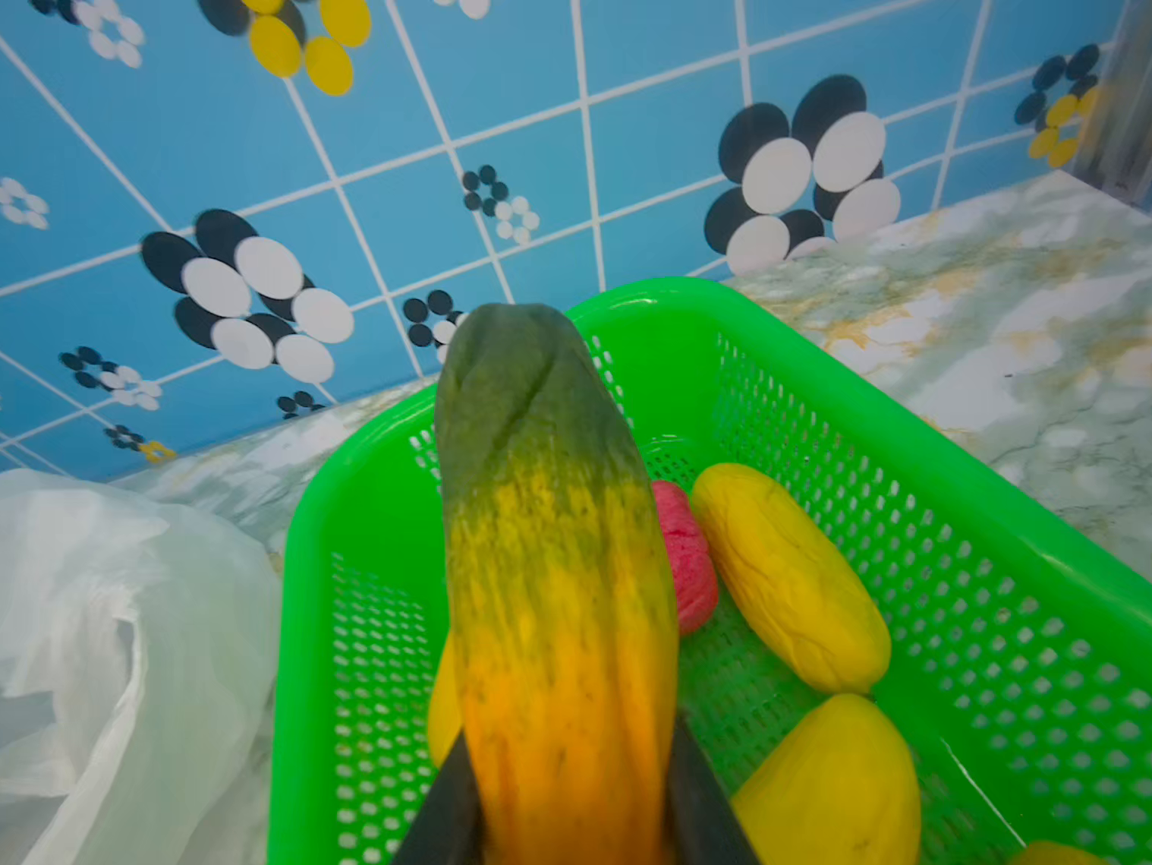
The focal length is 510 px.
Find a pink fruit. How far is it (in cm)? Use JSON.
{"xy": [690, 552], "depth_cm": 22.4}
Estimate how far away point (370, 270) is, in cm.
45.9
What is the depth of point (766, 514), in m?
0.24
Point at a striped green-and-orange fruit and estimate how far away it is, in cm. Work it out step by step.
Location: (553, 567)
Opposite edges: (450, 615), (674, 602)
Apparent size = √((674 − 450)² + (615 − 602)²) = 224 px
Real size ≈ 3.3 cm
Distance = focal length × real size / apparent size = 510 × 3.3 / 224 = 7.5 cm
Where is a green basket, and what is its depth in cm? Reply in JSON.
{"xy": [940, 457], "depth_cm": 17.9}
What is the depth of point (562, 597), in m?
0.07
